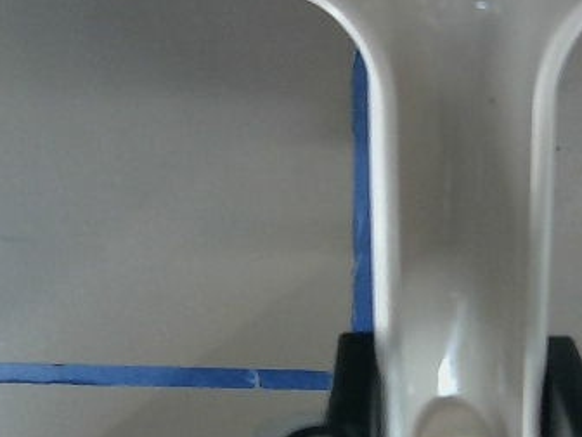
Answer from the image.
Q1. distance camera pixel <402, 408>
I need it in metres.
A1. roughly 0.149 metres

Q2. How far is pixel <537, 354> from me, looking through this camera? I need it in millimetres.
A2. roughly 141 millimetres

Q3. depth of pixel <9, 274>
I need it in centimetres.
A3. roughly 25.6 centimetres

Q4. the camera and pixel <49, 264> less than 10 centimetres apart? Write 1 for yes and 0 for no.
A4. 0

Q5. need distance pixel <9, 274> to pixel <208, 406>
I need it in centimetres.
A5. roughly 7.6 centimetres

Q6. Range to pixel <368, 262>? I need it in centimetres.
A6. roughly 24.0 centimetres

